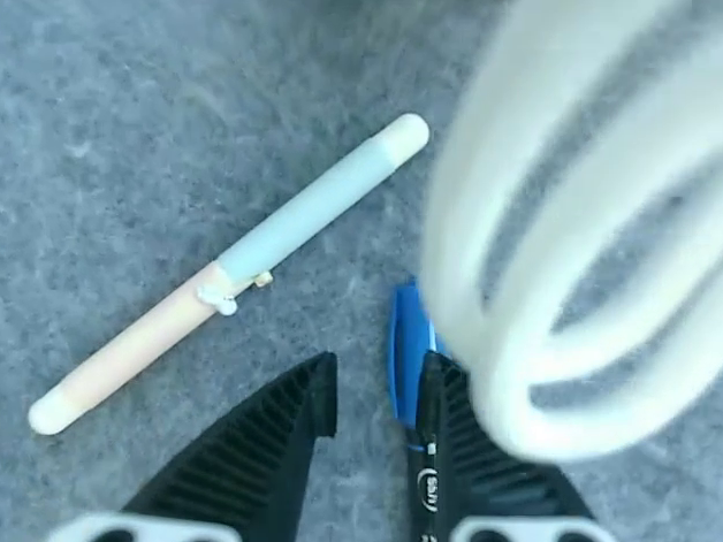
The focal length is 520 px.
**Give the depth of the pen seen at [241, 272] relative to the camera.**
0.147 metres

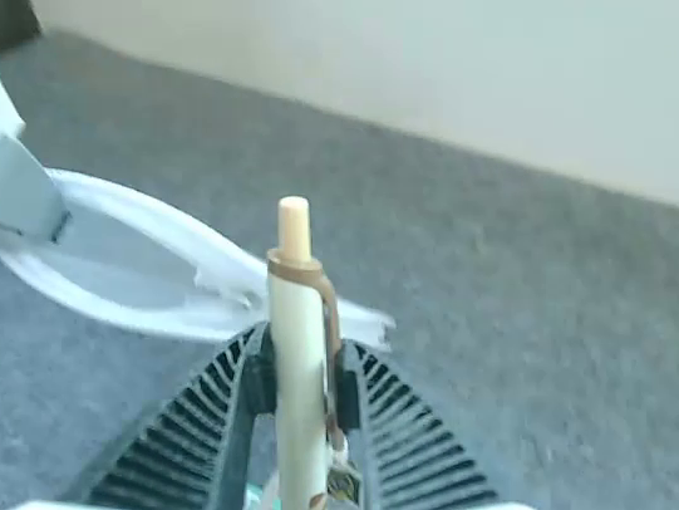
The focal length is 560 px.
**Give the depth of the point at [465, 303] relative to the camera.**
0.393 metres

